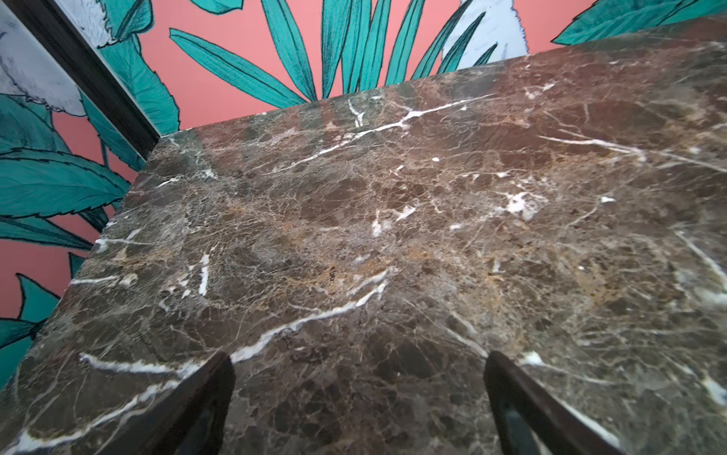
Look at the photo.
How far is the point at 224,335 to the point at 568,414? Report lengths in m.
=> 0.188 meters
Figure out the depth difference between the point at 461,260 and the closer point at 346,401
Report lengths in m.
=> 0.042 meters
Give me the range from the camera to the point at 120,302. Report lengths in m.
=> 0.209 meters
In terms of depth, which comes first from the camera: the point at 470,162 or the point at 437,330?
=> the point at 437,330
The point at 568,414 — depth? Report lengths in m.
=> 0.064 meters
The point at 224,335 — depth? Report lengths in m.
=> 0.179 meters
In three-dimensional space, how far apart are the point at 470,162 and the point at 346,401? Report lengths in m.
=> 0.215 meters
